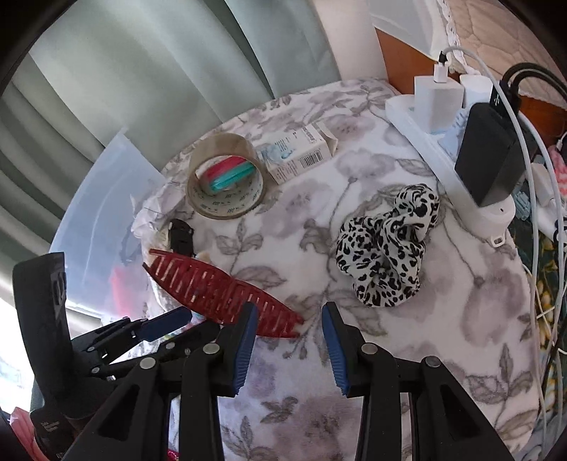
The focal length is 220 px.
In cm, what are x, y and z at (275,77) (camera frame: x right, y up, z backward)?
(-2.2, 30.0, -29.3)

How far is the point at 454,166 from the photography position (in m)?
0.128

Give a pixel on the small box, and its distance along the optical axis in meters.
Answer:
(301,153), 0.210 meters

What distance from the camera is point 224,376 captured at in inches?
2.63

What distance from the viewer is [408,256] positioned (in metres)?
0.109

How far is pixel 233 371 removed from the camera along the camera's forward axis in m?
0.069

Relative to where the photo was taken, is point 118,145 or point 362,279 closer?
point 362,279

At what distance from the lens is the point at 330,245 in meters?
0.178

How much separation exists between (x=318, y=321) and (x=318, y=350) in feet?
0.071

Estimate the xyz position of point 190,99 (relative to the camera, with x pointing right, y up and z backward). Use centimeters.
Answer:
(-18.5, 28.4, -30.9)

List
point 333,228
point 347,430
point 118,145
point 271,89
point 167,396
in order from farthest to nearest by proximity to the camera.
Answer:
point 271,89
point 118,145
point 333,228
point 347,430
point 167,396

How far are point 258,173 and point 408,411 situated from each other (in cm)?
25.2

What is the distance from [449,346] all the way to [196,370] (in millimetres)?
148

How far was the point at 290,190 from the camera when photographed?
0.740ft

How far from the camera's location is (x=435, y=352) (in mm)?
108

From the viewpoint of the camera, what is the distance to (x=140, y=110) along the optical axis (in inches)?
11.10

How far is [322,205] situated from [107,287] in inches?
11.23

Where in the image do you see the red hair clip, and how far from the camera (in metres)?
(220, 294), 0.152 metres

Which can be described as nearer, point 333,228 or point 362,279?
point 362,279
